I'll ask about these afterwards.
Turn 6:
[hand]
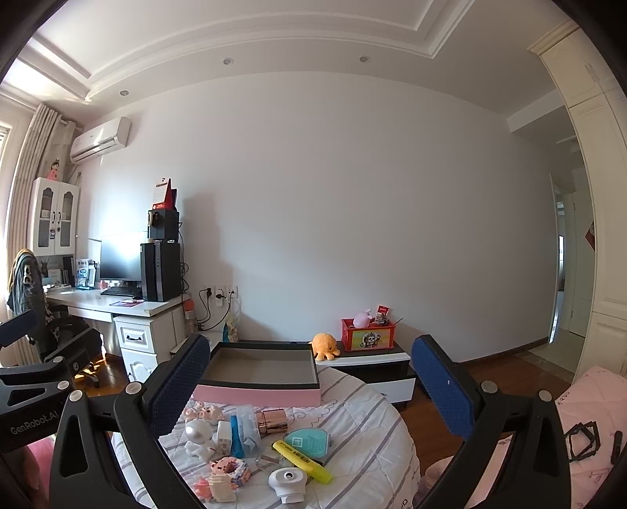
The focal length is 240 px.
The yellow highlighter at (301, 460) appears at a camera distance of 1 foot.
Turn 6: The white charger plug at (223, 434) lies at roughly 1 foot from the camera.
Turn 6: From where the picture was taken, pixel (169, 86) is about 5 feet away.
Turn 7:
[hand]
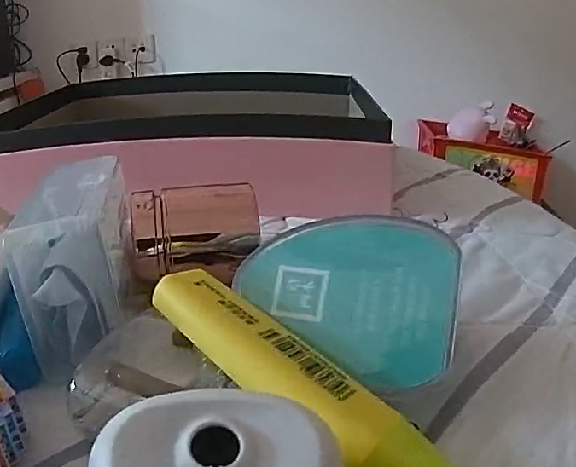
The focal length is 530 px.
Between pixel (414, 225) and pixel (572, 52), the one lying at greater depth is pixel (572, 52).
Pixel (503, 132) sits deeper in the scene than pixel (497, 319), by 4 feet.
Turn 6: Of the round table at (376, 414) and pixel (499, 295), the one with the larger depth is pixel (499, 295).
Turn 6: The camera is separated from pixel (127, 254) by 5 feet.
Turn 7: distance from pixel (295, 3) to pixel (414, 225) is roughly 4 feet
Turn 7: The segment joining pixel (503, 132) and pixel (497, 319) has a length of 4 feet.
